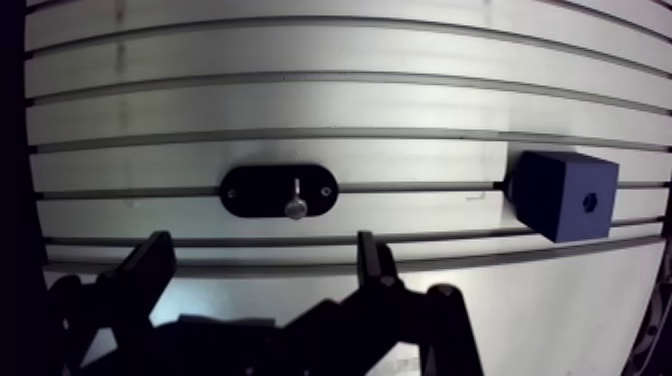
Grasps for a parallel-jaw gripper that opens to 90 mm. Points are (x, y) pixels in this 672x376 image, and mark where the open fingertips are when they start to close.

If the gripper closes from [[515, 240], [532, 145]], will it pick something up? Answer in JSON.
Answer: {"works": false, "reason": "misses"}

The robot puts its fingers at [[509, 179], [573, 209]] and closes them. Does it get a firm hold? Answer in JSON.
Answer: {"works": false, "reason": "finger_hits_object"}

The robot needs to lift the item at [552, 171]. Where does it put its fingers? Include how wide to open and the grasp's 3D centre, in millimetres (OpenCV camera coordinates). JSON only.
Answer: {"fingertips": [[542, 239], [566, 150]], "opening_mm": 90, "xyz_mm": [213, -3, 322]}

